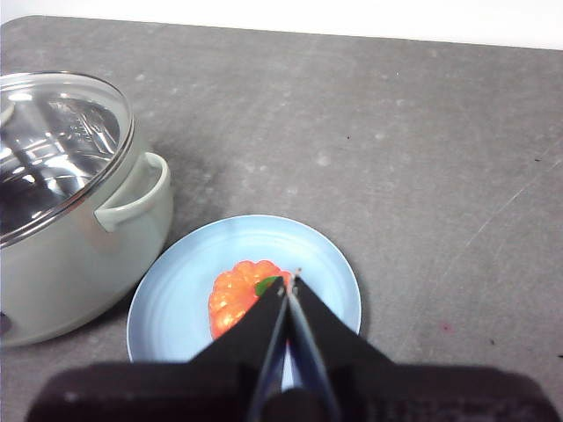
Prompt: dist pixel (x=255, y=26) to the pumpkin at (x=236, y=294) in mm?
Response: 612 mm

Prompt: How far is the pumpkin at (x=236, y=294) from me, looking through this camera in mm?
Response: 311 mm

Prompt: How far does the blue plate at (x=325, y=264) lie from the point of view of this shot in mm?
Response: 382 mm

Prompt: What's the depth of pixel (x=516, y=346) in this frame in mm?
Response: 328 mm

